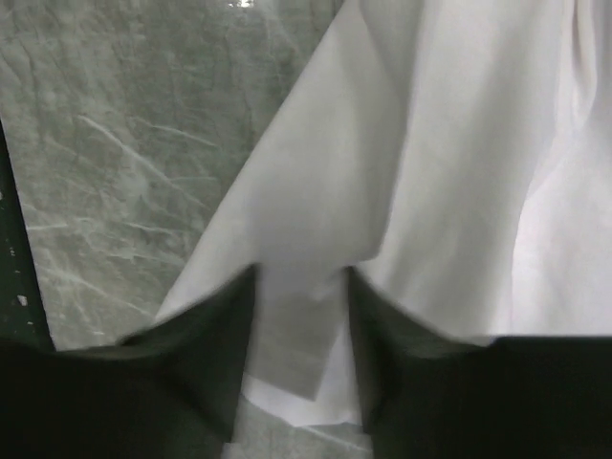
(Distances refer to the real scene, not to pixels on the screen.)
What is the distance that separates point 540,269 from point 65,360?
0.161m

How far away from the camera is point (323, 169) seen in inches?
5.35

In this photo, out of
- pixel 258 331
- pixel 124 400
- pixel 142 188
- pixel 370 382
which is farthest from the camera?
pixel 258 331

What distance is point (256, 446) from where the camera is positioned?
210mm

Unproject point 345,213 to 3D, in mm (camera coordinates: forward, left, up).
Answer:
(142, -12, 5)

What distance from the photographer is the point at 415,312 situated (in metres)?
0.153

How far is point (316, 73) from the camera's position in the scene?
4.85 inches

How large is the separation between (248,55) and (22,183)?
0.339ft

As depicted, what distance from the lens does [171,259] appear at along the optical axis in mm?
158

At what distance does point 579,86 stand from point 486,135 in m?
0.032

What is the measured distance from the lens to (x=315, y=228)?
145mm

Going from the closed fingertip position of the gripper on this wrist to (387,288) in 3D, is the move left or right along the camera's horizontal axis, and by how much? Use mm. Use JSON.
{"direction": "right", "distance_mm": 35}

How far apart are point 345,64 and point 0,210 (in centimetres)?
14.8

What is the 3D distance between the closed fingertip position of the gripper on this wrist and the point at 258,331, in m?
0.037

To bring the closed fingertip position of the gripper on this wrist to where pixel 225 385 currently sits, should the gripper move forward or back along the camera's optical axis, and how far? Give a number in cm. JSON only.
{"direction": "back", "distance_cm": 5.8}

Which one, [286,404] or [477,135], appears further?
[286,404]

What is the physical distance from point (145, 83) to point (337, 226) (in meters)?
0.084

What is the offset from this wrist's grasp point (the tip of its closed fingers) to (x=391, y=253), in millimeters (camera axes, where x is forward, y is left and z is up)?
(-4, -35, 8)

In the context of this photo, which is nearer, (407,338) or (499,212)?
(407,338)

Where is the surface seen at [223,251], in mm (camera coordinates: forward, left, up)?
(152, 36, -10)

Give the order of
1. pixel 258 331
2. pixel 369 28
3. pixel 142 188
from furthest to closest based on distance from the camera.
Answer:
pixel 258 331 → pixel 142 188 → pixel 369 28

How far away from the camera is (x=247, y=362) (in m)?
0.122

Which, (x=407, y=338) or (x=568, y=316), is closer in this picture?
(x=407, y=338)

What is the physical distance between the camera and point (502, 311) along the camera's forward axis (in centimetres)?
15.1

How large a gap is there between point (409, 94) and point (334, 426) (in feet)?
0.557

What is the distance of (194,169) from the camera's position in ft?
0.459

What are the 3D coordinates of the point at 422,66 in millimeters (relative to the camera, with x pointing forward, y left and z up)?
(119, -34, 51)
